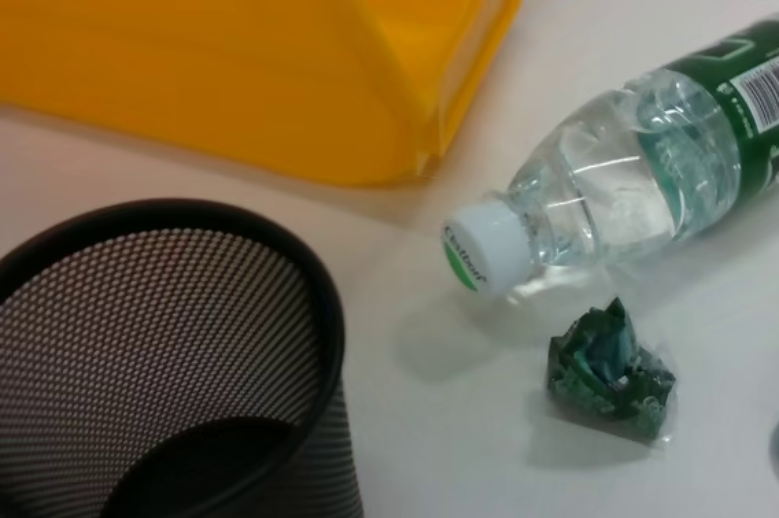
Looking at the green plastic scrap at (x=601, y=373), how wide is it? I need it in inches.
~1.1in
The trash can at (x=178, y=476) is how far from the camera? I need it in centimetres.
~25.8cm
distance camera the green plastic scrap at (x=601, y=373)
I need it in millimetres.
~259mm
